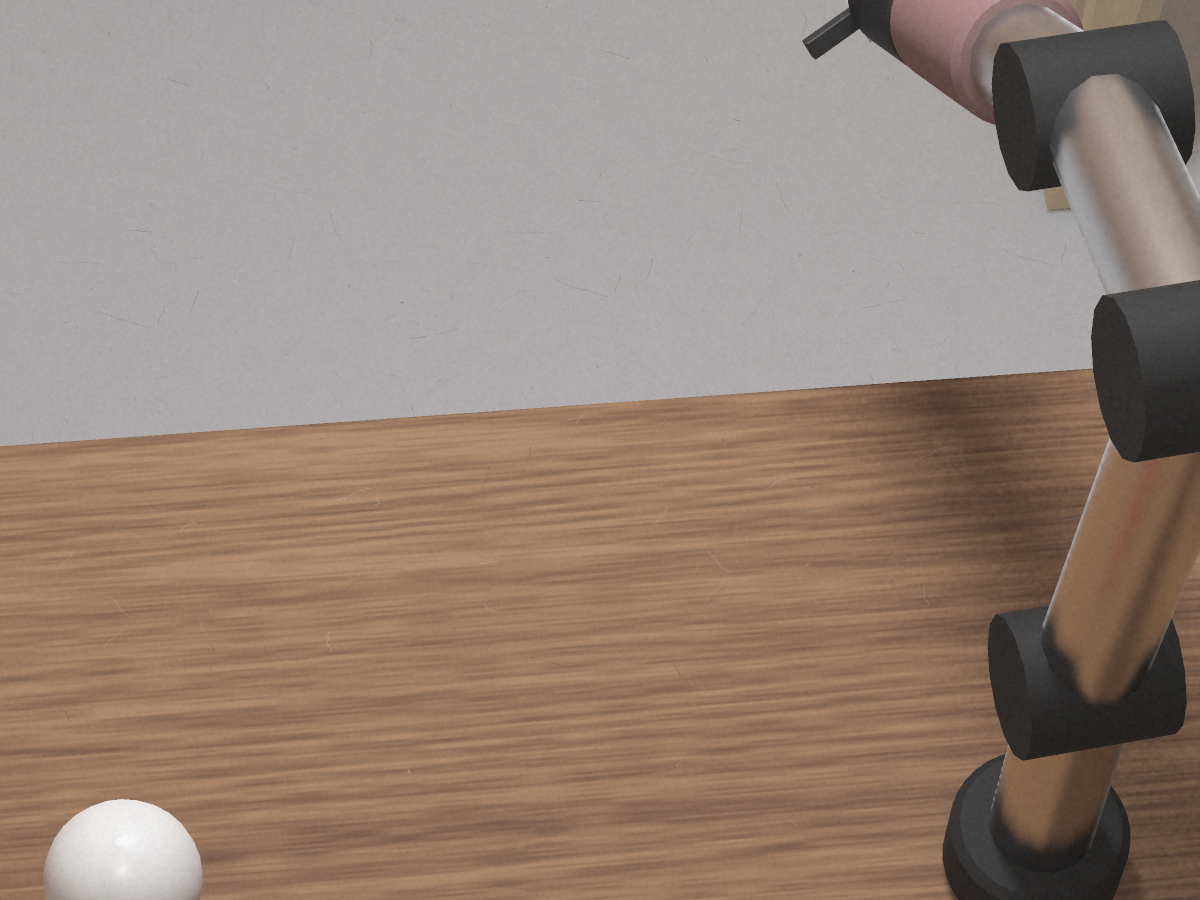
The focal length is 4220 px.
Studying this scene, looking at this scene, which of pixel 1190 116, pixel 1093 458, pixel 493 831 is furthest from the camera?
pixel 1093 458

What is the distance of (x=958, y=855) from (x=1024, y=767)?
0.264 feet

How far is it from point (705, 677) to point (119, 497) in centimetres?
28.0

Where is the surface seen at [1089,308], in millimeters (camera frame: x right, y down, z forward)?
(358, -104, 3091)

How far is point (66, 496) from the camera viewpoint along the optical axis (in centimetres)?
191.8

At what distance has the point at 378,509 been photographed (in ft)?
6.31

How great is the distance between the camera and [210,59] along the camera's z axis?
3175 mm

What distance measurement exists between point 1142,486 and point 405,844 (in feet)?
1.46

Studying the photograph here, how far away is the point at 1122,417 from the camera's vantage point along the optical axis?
4.851 ft

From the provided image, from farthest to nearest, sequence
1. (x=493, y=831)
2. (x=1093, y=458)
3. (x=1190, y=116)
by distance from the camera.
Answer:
(x=1093, y=458) → (x=493, y=831) → (x=1190, y=116)

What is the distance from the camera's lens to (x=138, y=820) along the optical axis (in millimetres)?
1759

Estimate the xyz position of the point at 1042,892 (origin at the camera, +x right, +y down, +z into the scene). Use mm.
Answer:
(188, 188, 1794)

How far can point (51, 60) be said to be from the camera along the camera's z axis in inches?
124.70

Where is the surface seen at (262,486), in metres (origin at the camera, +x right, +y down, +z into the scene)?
(-0.154, 0.017, 1.926)

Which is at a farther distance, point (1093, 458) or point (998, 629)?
point (1093, 458)

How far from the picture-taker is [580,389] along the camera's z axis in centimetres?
303.0

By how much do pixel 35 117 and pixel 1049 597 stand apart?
4.620 feet

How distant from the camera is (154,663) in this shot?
187.3 cm

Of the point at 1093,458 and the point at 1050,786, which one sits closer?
the point at 1050,786

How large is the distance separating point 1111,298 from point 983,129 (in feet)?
5.65

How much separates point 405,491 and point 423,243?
1.18 meters

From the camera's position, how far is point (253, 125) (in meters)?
3.14
